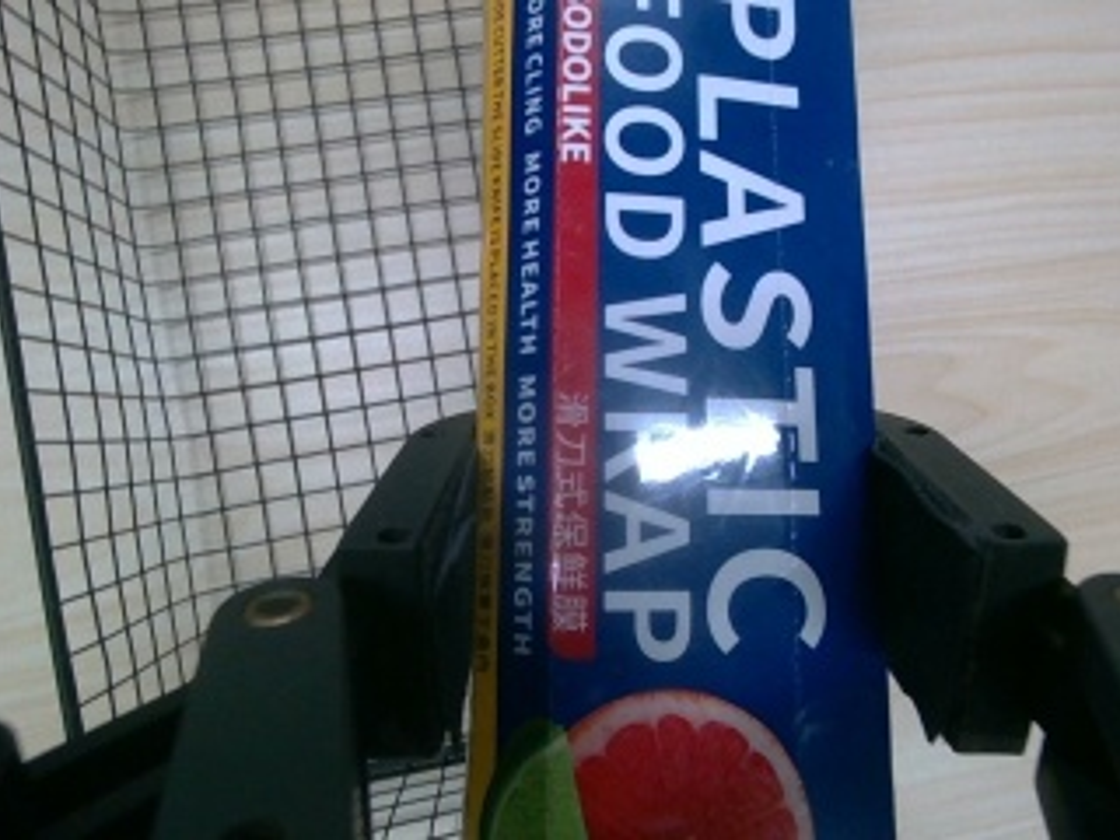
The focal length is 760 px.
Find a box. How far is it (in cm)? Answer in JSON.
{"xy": [680, 708], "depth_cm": 7.9}
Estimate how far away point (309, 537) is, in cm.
25.8
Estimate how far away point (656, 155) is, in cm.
9.0
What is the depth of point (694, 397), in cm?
8.6
